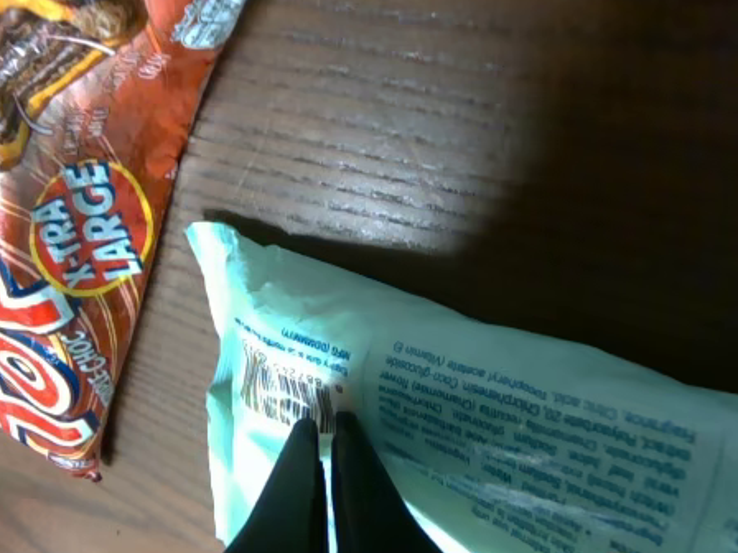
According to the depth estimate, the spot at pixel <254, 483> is 10.7 centimetres from the camera.
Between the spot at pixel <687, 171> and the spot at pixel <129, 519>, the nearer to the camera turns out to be the spot at pixel <687, 171>.
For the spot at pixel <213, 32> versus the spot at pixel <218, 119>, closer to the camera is the spot at pixel <213, 32>.
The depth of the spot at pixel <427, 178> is 8.8 centimetres.
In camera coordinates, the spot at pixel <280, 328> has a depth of 9.5 centimetres.
